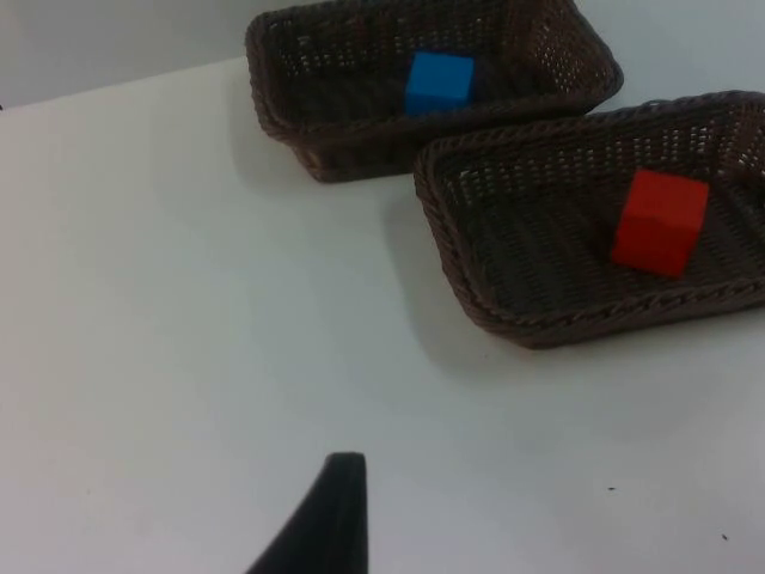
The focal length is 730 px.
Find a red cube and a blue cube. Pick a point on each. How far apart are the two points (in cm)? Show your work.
Red cube: at (662, 218), depth ≈ 48.4 cm
Blue cube: at (439, 84), depth ≈ 58.5 cm
Offset in the image plane ≈ 18.3 cm
Depth offset = 58.5 - 48.4 = 10.1 cm
Distance = √(offset in the image plane² + depth offset²) = √(18.3² + 10.1²) = 20.9 cm
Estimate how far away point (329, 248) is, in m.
0.561
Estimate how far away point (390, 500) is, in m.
0.423
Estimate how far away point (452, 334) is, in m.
0.503
